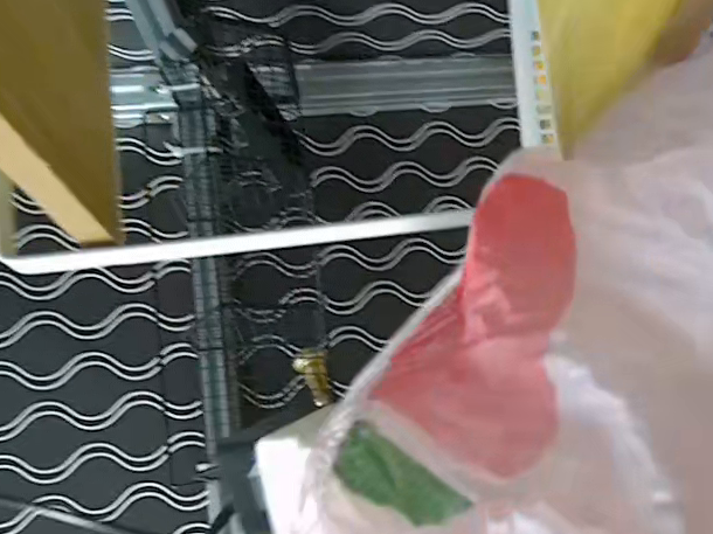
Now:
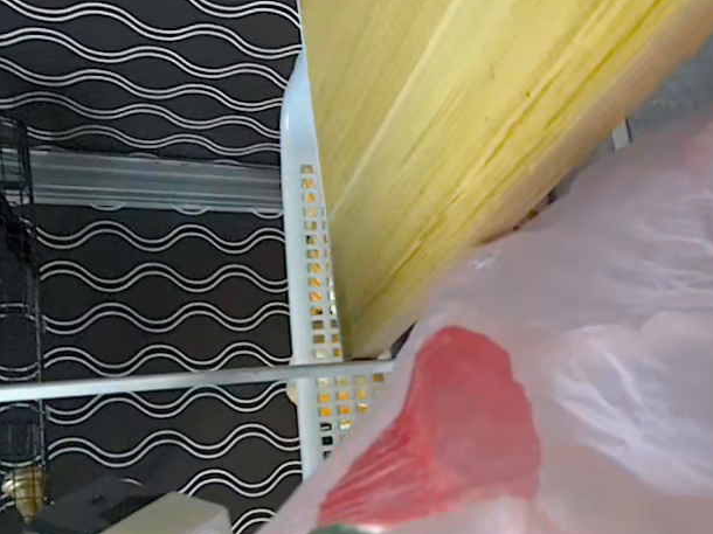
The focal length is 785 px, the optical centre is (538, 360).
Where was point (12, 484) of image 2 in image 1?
[302, 367]
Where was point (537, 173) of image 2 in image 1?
out of view
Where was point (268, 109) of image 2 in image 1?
out of view
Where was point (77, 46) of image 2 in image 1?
out of view
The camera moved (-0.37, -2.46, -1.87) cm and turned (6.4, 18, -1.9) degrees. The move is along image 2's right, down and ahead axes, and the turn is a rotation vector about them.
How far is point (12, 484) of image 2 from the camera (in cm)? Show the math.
Match in image 1: (302, 367)
Lens distortion: small, but non-square pixels can throw off triangulation
Estimated depth ≈ 57.6 cm
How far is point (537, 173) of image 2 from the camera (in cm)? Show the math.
Match in image 1: out of view, so can't triangulate
Estimated depth ≈ 18.6 cm
